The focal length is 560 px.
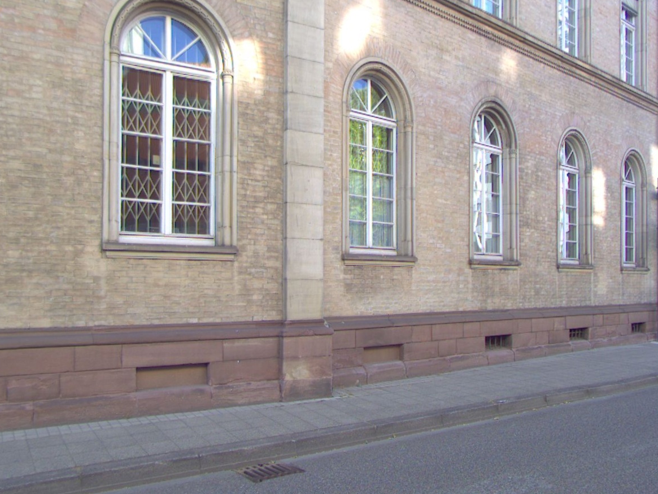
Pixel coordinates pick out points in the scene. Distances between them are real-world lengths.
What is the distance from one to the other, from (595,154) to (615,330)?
3996 mm

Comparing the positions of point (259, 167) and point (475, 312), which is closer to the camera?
point (259, 167)

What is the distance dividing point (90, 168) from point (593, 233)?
36.9ft

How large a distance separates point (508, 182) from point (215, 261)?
6593mm

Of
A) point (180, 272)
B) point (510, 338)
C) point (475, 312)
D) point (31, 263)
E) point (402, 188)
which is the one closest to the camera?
point (31, 263)

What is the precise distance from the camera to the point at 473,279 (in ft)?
32.8

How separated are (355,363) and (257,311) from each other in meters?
1.83

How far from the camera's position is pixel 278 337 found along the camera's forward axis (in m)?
6.74

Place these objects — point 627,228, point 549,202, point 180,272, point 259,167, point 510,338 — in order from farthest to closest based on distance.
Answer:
point 627,228, point 549,202, point 510,338, point 259,167, point 180,272

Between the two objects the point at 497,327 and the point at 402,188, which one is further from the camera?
the point at 497,327

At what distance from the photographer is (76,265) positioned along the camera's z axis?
5642mm

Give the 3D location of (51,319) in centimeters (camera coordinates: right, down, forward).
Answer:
(-284, 70, 547)

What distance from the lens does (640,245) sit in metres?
14.8

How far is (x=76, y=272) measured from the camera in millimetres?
5629

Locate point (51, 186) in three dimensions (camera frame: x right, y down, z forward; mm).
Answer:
(-2852, -601, 5530)

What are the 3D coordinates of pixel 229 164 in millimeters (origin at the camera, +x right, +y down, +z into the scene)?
(-1201, -941, 6605)

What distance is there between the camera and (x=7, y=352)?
5.22m

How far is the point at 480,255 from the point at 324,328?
165 inches

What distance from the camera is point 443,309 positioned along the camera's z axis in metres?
9.40

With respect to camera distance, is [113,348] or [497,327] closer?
[113,348]

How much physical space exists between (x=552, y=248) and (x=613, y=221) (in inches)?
120

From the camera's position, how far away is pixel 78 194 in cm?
566

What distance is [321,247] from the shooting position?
770 cm
